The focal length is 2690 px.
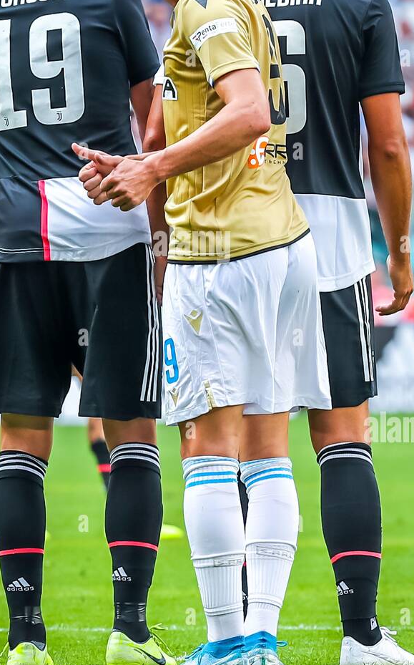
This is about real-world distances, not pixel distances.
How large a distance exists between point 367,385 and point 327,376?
0.40m

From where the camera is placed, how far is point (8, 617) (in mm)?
10982

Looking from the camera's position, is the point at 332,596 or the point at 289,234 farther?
the point at 332,596

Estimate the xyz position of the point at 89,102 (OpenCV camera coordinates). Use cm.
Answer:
(-38, -73, 858)

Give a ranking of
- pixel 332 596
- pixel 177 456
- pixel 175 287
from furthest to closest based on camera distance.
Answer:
1. pixel 177 456
2. pixel 332 596
3. pixel 175 287

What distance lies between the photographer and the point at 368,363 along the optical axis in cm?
853

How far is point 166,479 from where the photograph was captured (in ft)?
67.0

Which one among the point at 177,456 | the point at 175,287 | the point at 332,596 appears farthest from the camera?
the point at 177,456

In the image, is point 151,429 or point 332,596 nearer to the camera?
point 151,429

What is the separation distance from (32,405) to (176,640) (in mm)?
1531

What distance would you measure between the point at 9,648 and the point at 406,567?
5.15 metres

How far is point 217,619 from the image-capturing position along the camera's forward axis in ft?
24.6

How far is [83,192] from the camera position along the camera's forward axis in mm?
8514

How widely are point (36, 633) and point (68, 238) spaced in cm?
124

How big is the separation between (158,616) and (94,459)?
1303cm

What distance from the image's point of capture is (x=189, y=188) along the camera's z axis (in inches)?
307

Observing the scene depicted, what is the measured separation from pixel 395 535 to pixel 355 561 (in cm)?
738

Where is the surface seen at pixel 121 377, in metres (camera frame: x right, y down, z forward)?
(-0.27, 0.14, 8.39)

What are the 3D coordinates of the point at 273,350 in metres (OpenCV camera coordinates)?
(0.19, 0.05, 7.70)

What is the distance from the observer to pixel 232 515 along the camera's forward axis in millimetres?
7516

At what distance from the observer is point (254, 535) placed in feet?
25.8

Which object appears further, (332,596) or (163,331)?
(332,596)

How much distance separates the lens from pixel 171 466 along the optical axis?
2204 cm
